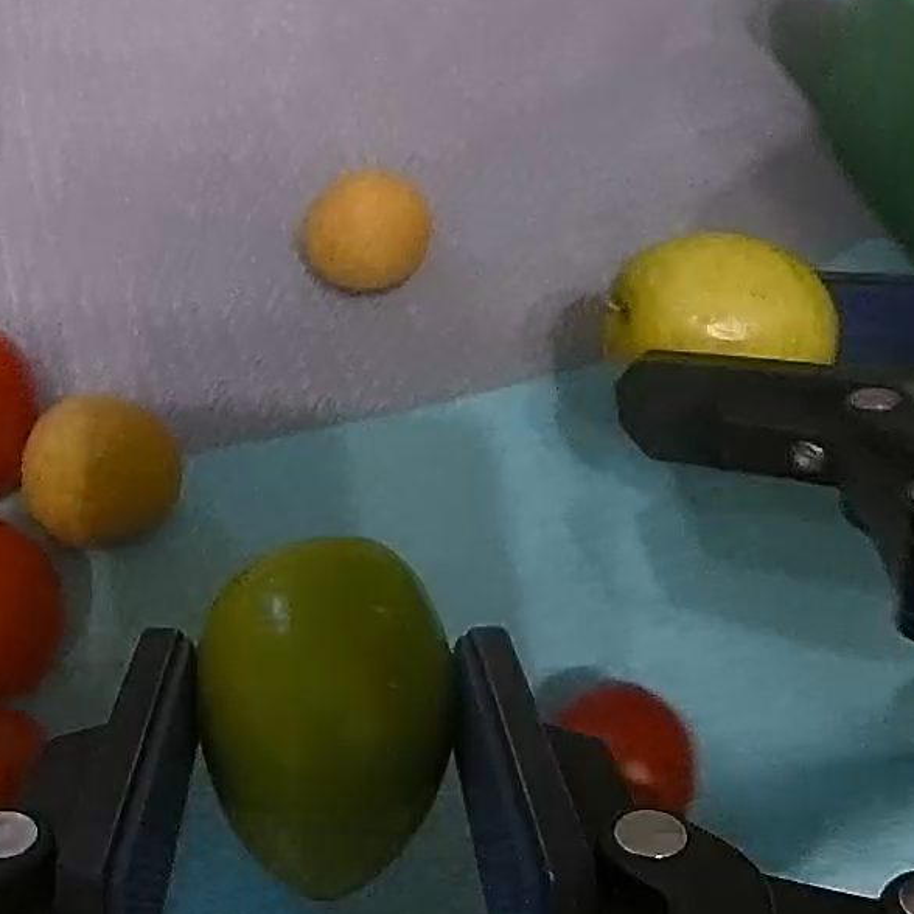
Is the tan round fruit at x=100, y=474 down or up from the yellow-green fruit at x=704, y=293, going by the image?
down
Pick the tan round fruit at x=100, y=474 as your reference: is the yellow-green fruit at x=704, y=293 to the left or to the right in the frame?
right
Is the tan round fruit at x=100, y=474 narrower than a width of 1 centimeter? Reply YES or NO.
NO
